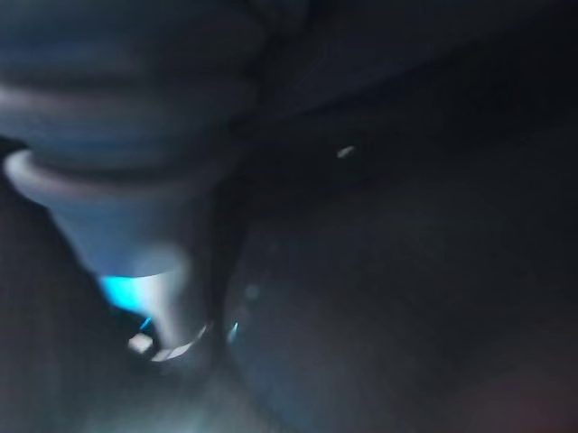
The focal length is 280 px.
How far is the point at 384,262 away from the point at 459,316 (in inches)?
0.79

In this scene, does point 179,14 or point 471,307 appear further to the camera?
point 471,307

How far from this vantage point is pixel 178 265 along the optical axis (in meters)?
0.065

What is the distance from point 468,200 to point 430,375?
0.043 m

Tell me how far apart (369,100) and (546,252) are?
0.055 metres

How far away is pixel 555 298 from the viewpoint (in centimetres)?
7.3

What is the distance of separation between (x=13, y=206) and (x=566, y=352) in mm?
125

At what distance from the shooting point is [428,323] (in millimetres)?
67

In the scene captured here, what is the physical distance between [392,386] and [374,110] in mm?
69

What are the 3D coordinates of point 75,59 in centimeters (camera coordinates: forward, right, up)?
(3.9, -2.7, 2.3)

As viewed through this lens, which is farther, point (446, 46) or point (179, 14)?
point (446, 46)

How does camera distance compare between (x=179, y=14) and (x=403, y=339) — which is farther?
(x=403, y=339)

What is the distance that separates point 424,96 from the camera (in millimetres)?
71

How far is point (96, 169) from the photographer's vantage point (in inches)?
1.95

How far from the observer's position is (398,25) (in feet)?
0.197

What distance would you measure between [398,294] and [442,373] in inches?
0.75

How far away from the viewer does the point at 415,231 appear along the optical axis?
0.072 m

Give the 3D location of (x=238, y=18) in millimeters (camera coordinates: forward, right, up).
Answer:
(44, -6, 33)

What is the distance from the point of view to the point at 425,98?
7.1 cm

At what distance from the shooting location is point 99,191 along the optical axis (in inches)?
1.99

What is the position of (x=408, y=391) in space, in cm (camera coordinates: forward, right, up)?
(6.5, 3.0, -3.7)
